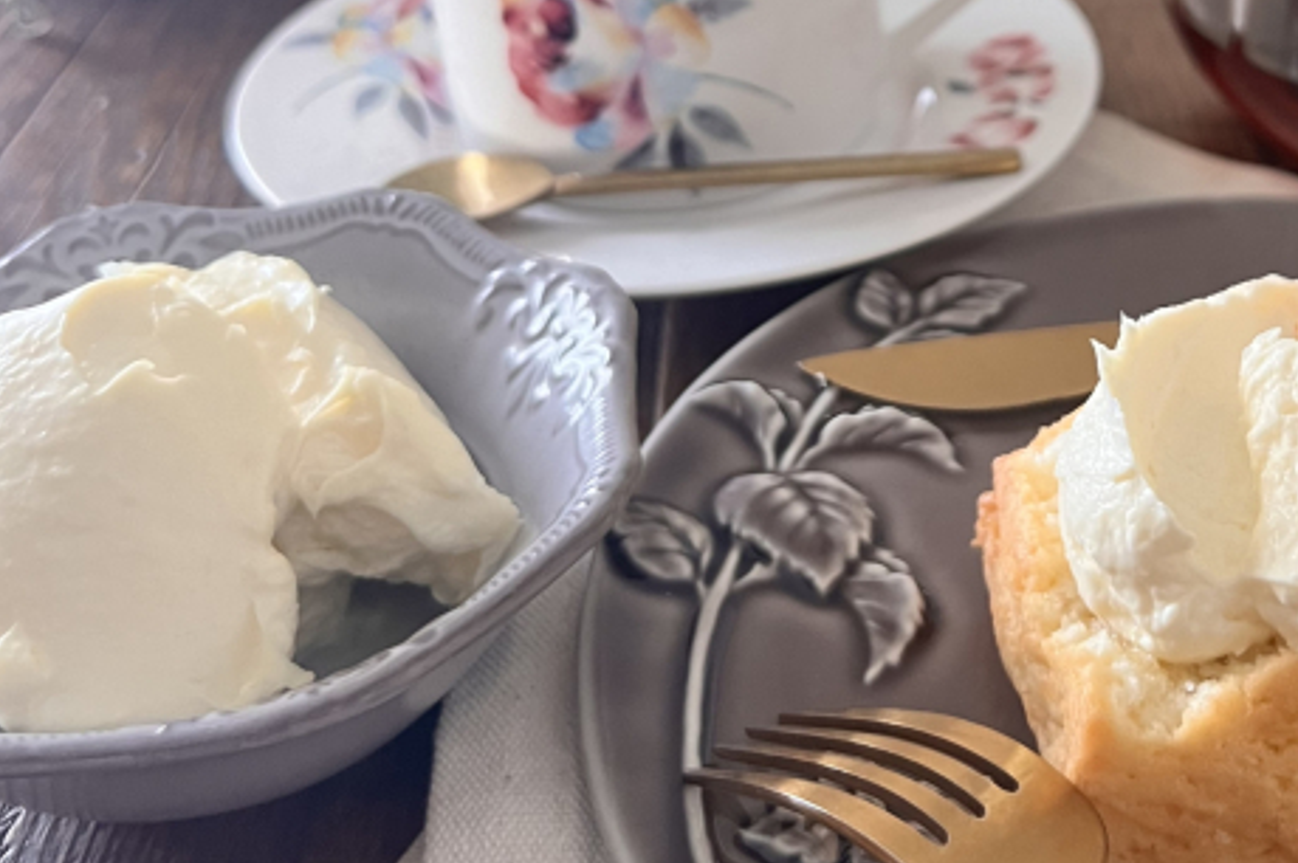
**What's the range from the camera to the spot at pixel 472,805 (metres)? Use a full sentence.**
The spot at pixel 472,805 appears at a camera distance of 0.323 m.

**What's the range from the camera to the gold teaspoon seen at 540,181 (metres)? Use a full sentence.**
The gold teaspoon seen at 540,181 appears at a camera distance of 0.416 m.

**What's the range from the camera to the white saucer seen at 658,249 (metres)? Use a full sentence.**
The white saucer seen at 658,249 appears at a camera distance of 0.406 m.

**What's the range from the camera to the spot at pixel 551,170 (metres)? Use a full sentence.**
The spot at pixel 551,170 appears at a camera distance of 0.421 m.

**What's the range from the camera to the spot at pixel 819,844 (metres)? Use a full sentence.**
The spot at pixel 819,844 appears at a camera distance of 0.316 m.

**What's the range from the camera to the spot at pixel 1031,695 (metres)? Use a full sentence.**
The spot at pixel 1031,695 appears at a camera distance of 0.333 m.

